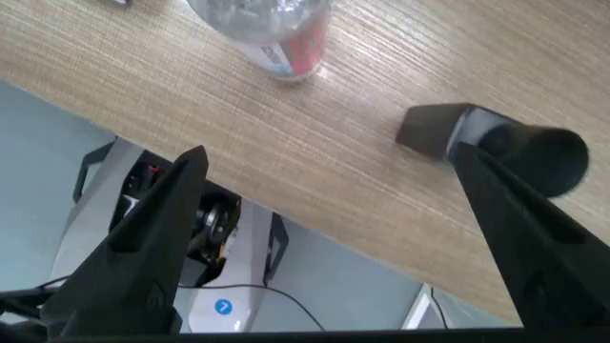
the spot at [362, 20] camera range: 25.0 cm
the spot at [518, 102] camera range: 26.3 cm
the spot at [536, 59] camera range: 25.6 cm
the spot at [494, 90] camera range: 26.1 cm
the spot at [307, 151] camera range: 27.1 cm
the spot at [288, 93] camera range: 26.1 cm
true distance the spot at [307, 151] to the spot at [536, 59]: 20.5 cm
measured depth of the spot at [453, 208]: 28.1 cm
